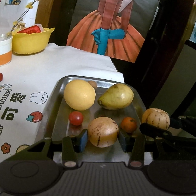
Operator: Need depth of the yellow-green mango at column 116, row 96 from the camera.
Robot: 20.7 cm
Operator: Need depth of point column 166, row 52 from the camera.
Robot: 71.1 cm
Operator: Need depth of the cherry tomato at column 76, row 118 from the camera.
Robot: 17.4 cm
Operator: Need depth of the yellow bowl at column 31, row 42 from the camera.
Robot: 32.0 cm
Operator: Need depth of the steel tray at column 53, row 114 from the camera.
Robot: 18.4 cm
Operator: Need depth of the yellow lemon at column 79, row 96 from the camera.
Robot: 18.4 cm
